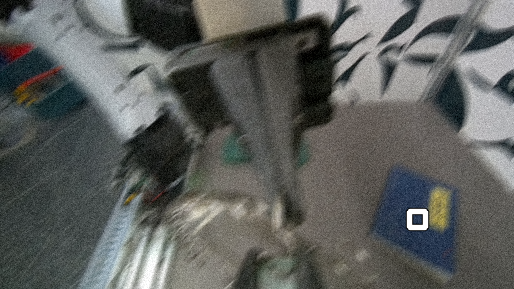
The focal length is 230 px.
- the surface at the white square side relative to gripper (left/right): Right
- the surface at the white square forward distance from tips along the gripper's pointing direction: 25 cm
